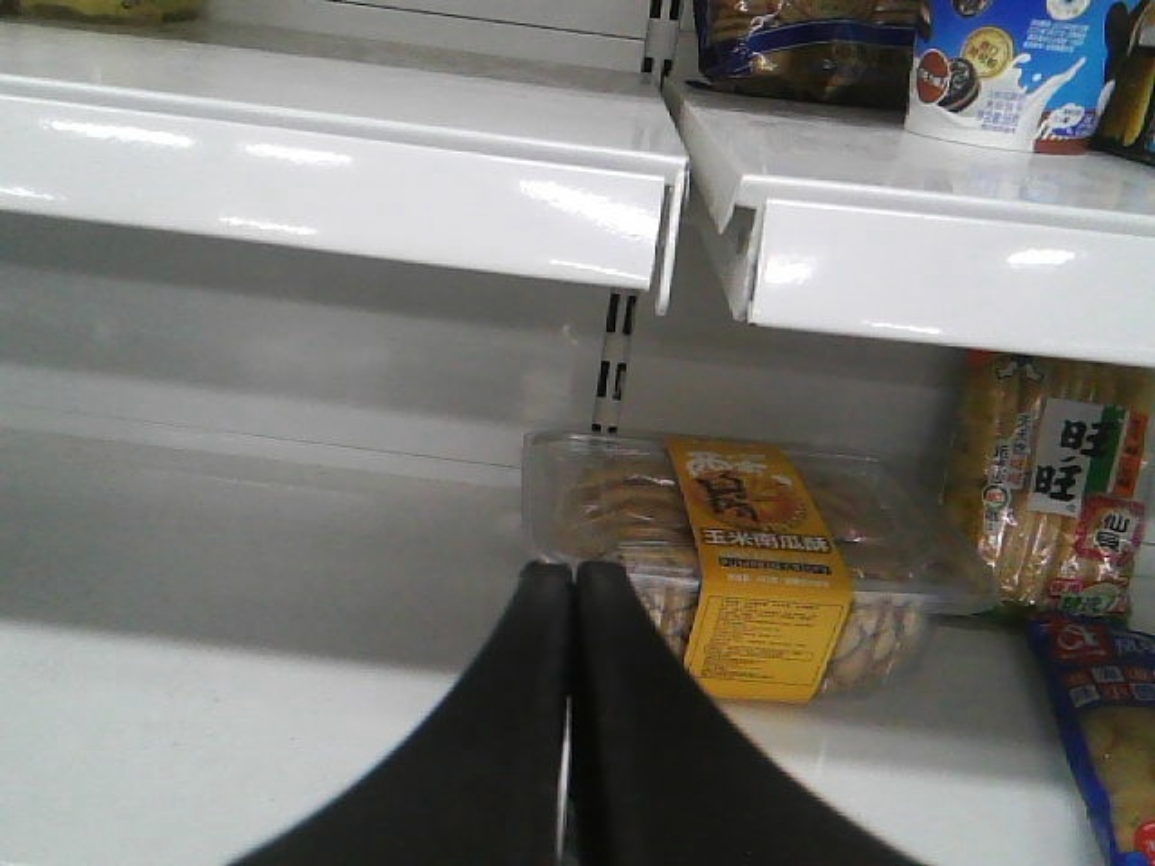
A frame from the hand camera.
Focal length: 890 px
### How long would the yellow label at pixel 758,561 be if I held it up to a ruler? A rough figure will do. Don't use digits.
Six inches.

